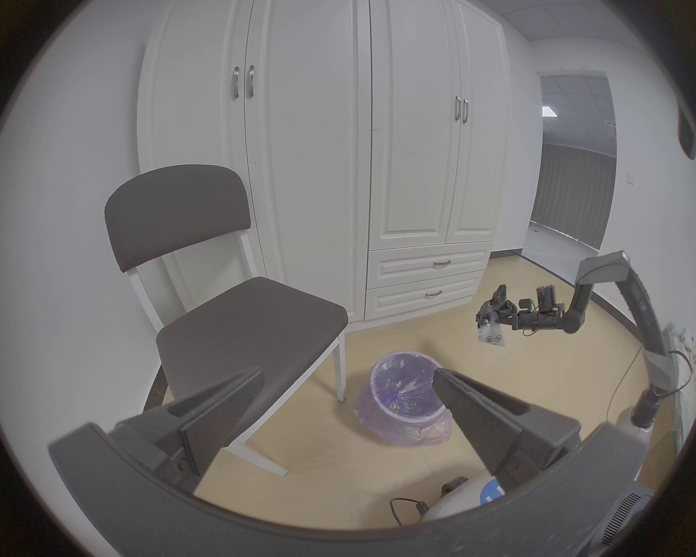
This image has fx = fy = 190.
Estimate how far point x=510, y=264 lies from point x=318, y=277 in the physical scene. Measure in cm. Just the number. 223.9
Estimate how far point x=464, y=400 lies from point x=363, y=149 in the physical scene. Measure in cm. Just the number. 68.6
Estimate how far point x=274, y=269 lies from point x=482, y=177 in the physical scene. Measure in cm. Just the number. 102.0
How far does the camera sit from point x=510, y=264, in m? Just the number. 1.746
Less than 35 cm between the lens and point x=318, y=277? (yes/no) no
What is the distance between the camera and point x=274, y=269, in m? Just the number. 0.677
